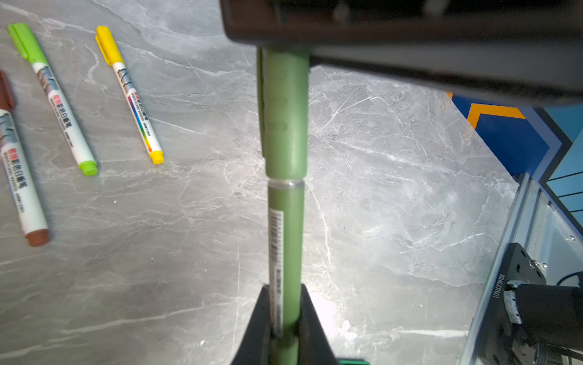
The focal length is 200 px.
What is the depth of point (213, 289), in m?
0.164
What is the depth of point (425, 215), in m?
0.281
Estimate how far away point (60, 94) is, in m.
0.165
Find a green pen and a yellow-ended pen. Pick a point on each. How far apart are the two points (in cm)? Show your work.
Green pen: at (65, 113), depth ≈ 16.1 cm
Yellow-ended pen: at (104, 37), depth ≈ 19.4 cm
Offset across the image ≈ 7.8 cm
Depth offset = 19.4 - 16.1 = 3.3 cm
Straight-line distance = sqrt(offset across the image^2 + depth offset^2) = sqrt(7.8^2 + 3.3^2) = 8.5 cm
